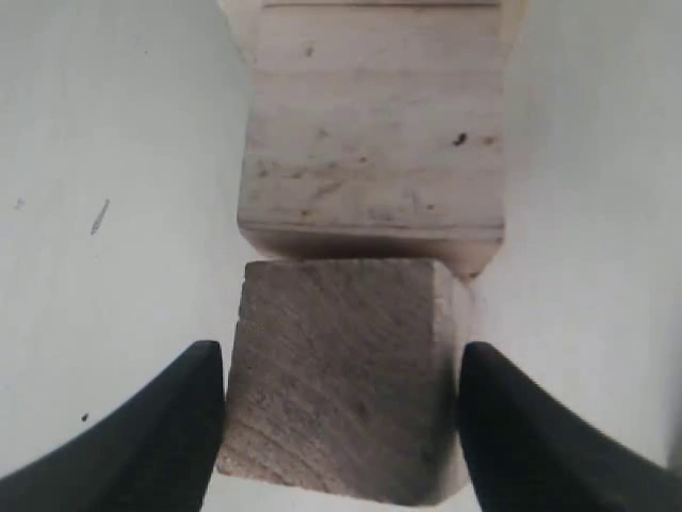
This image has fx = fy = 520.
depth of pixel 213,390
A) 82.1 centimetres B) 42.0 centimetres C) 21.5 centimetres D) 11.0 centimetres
D
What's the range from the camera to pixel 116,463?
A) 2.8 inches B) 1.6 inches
A
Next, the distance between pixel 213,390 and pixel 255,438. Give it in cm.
1.4 centimetres.
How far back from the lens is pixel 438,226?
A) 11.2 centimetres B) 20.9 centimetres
A
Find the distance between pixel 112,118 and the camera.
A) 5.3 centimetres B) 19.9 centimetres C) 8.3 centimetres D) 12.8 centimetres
B
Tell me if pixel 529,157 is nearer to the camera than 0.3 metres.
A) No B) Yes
B
